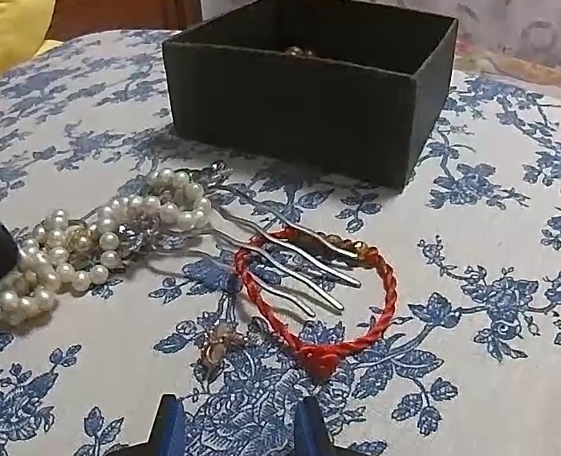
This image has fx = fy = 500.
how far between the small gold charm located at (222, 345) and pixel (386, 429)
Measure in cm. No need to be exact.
6 cm
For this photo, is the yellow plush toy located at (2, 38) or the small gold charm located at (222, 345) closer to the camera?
the small gold charm
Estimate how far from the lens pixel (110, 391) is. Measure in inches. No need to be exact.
6 in
